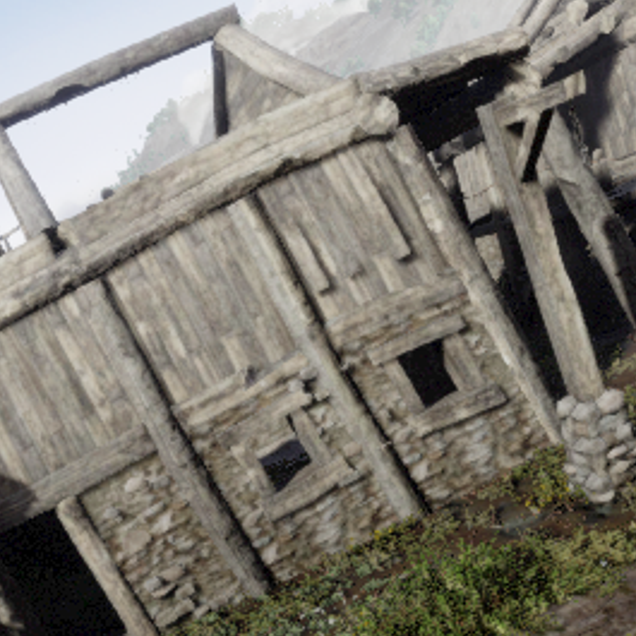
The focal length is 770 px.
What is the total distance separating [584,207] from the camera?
12448 mm

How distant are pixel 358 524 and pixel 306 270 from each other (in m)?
3.68

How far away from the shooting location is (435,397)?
1430cm

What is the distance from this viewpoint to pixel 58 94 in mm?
14963

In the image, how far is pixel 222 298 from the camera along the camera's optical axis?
10847mm

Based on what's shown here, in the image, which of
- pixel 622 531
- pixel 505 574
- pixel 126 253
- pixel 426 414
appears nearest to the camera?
pixel 505 574

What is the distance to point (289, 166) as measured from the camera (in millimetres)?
11220

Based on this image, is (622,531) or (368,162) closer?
(622,531)

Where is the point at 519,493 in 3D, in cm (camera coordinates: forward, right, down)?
(1099, 268, 245)

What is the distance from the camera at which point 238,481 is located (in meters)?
10.6

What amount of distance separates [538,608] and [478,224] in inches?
593

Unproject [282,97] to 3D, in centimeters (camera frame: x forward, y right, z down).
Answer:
(1393, -74, -356)

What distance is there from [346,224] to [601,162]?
22.4 feet

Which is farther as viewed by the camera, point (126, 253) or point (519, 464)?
point (519, 464)

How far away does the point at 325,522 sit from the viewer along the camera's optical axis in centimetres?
1094

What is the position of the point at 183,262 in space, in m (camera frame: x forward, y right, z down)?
(10.74, -1.88, -0.73)

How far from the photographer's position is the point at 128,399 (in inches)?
407

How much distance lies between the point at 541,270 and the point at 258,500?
15.0 feet

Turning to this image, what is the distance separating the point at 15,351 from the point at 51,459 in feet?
5.11

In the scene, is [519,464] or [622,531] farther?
[519,464]

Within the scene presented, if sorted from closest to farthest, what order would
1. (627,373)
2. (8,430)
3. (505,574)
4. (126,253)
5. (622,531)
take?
(505,574) → (622,531) → (8,430) → (126,253) → (627,373)

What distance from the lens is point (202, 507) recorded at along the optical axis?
10.3 m

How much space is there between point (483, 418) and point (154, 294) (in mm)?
5077
